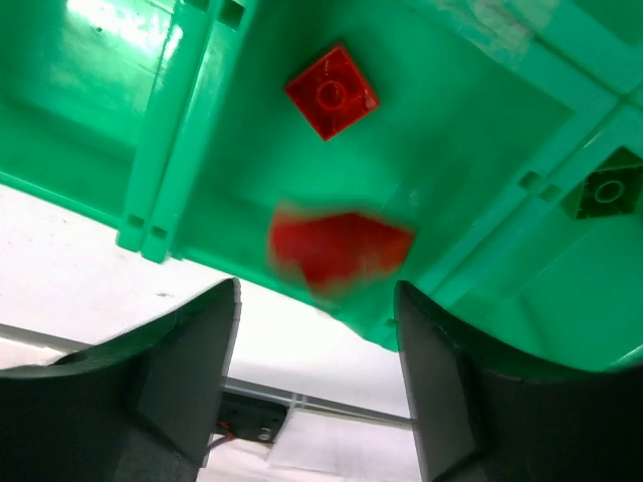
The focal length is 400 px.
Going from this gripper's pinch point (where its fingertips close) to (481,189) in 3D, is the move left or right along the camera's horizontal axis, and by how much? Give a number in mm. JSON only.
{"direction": "right", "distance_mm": 65}

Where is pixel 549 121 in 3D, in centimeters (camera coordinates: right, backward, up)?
(7.4, -13.2, 4.0)

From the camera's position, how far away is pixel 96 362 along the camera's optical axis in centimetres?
7.2

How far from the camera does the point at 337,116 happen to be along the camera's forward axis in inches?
7.24

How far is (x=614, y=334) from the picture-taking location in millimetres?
206

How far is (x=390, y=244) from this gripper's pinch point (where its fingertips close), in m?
0.045

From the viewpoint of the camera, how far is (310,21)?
17.6cm

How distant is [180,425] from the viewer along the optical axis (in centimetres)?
9.4

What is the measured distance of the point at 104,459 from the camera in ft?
0.222

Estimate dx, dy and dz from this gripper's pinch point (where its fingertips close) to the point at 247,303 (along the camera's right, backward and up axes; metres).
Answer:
(-0.057, -0.152, -0.031)

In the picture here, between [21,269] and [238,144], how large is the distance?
0.681 ft

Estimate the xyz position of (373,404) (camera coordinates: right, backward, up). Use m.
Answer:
(0.043, -0.385, -0.162)

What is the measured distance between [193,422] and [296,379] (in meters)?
0.273

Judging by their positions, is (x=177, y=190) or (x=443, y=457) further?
(x=177, y=190)

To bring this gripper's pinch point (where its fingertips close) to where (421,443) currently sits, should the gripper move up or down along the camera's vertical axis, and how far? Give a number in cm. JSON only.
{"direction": "down", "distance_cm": 3.8}

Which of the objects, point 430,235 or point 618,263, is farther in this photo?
point 618,263

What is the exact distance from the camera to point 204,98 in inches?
4.92

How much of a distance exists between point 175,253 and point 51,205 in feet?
0.362

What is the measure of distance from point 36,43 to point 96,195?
7.6cm

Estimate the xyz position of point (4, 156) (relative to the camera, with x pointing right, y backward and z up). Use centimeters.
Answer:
(-15.9, -19.1, 4.1)

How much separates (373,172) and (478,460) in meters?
0.171

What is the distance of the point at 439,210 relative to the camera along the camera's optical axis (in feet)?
0.585

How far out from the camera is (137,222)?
158 millimetres

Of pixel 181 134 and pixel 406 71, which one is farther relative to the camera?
pixel 406 71

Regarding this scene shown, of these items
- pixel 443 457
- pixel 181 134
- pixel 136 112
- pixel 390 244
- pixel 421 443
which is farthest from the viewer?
pixel 136 112

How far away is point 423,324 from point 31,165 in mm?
205

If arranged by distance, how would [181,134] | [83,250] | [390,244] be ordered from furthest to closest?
[83,250]
[390,244]
[181,134]
